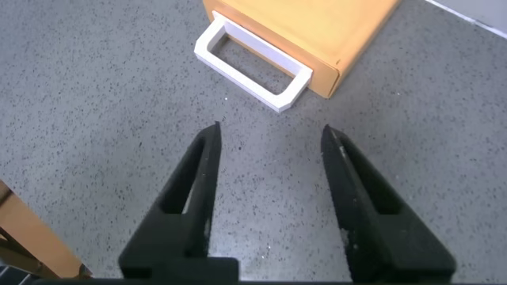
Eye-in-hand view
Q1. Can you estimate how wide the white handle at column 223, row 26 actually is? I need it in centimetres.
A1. Best guess: 6.0 centimetres.

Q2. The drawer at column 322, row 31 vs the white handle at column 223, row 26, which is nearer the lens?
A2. Looks like the drawer.

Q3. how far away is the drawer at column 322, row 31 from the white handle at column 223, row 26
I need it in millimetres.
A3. Roughly 129 millimetres.

